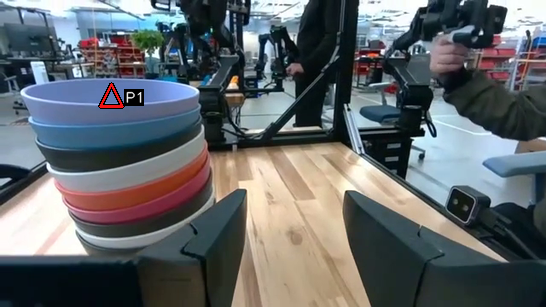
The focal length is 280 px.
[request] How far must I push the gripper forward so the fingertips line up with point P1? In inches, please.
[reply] about 8.7 inches
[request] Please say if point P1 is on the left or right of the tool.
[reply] left
